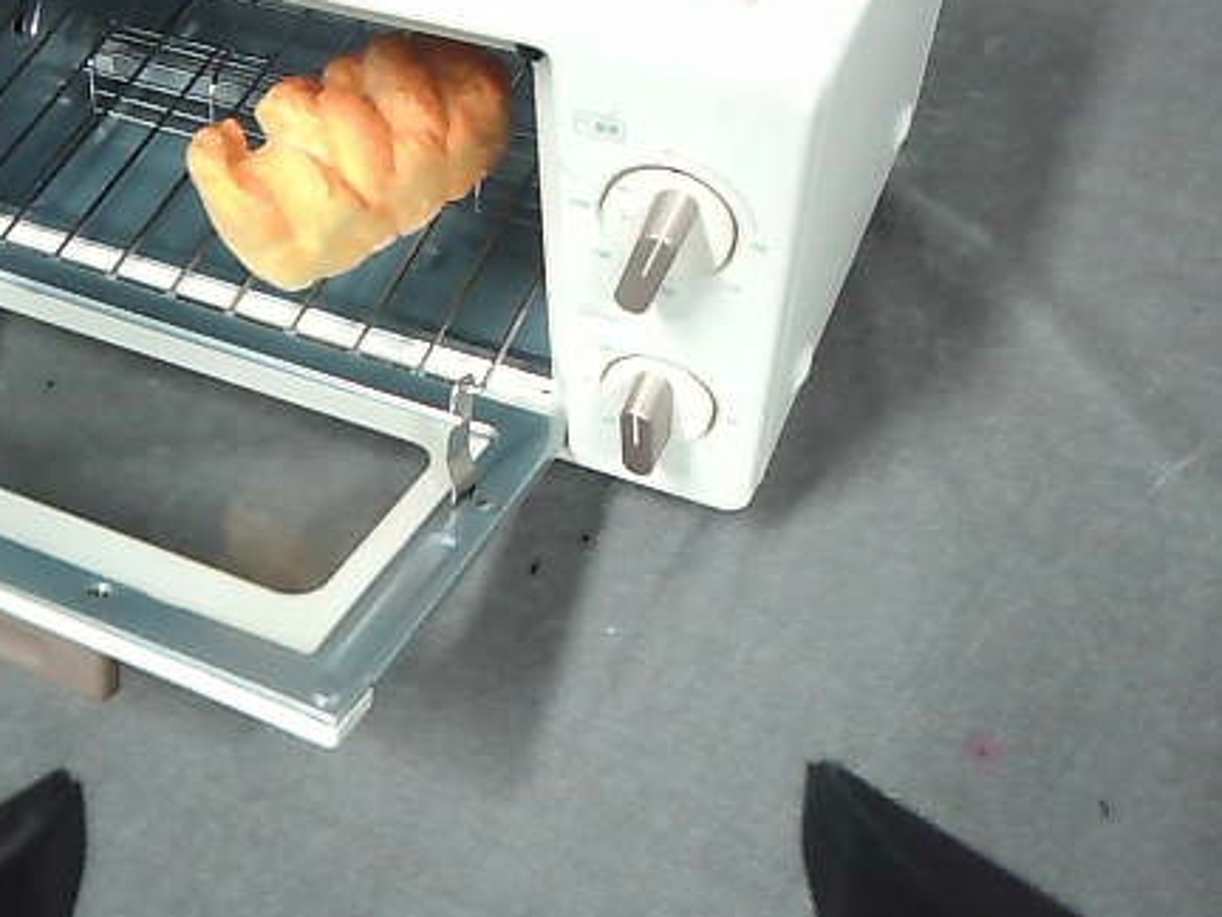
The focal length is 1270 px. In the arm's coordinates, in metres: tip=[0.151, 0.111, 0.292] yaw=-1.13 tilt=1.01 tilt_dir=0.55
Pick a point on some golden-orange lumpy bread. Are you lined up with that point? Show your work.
Golden-orange lumpy bread: pixel (355, 159)
Where the gripper would land, going straight down: below the image
Offset right in the image ≈ -0.048 m
Offset up in the image ≈ 0.261 m
Image right, in the arm's axes = (cos(yaw), sin(yaw)) = (cos(-1.13), sin(-1.13)) = (0.427, -0.904)
Image up, in the arm's axes = (-sin(yaw), cos(yaw)) = (0.904, 0.427)
Move = offset right × image right + offset up × image up = -0.048 × (0.427, -0.904) + 0.261 × (0.904, 0.427) = (0.215, 0.155) m
New position = tip + move = (0.151, 0.111) + (0.215, 0.155) = (0.366, 0.266) m
Length of the move = √(0.215² + 0.155²) = 0.265 m
Lined up (within 0.02 m)? 0.265 ≥ 0.02, so no
